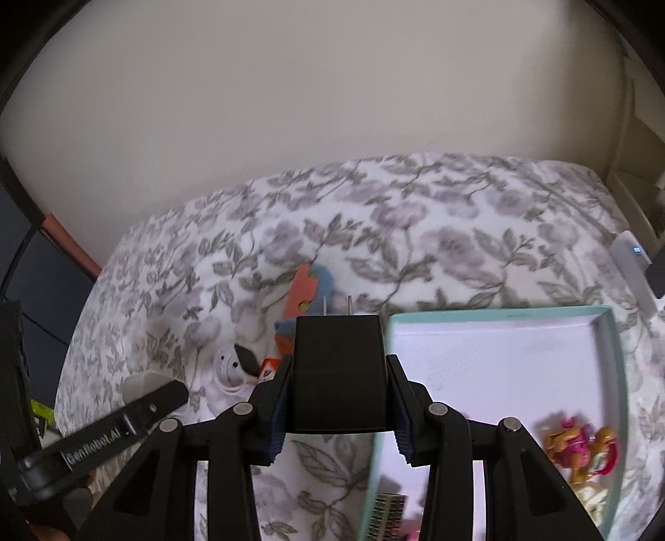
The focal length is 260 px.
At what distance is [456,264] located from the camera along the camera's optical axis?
0.245 metres

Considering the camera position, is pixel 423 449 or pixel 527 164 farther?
pixel 527 164

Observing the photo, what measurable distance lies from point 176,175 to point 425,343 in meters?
0.638

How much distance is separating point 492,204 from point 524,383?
0.730ft

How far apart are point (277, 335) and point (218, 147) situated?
0.436m

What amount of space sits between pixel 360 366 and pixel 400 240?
0.211m

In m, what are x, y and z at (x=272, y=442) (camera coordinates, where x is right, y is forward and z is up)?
(-0.019, 0.066, -0.045)

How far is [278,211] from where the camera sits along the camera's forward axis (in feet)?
1.240

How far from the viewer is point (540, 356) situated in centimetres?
16.9

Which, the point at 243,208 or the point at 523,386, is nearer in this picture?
the point at 523,386

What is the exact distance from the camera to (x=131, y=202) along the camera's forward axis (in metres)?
0.569

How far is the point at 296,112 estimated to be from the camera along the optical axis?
0.355 metres

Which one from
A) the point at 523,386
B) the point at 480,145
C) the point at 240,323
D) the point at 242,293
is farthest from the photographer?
the point at 480,145

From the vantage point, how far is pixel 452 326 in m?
0.203

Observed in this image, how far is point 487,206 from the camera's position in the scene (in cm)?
27.2

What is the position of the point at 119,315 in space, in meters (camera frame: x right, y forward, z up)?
(-0.452, 0.388, -0.046)

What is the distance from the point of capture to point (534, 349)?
175 mm

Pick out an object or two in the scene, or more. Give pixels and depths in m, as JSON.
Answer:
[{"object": "beige wall", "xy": [332, 104], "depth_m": 0.336}, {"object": "black plug adapter", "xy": [338, 370], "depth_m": 0.097}, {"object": "teal-rimmed white box", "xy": [498, 312], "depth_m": 0.179}]
